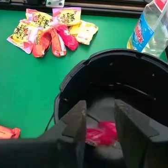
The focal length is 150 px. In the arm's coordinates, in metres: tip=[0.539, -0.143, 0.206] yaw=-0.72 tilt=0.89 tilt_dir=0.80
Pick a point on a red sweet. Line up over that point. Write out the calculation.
Red sweet: pixel (101, 133)
Going straight down, the gripper lands at: (84, 147)
Gap right in the picture ≈ 0.030 m
Gap up in the picture ≈ 0.021 m
Picture right, in the arm's axes = (cos(yaw), sin(yaw)) = (cos(-0.72), sin(-0.72)) = (0.752, -0.659)
Picture up, in the arm's axes = (-sin(yaw), cos(yaw)) = (0.659, 0.752)
Move = gap right × picture right + gap up × picture up = 0.030 × (0.752, -0.659) + 0.021 × (0.659, 0.752) = (0.036, -0.004) m
New position = tip + move = (0.539, -0.143) + (0.036, -0.004) = (0.575, -0.147) m
Distance to move = √(0.036² + (-0.004)²) = 0.036 m
Lined up already (within 0.02 m)? 0.036 ≥ 0.02, so no
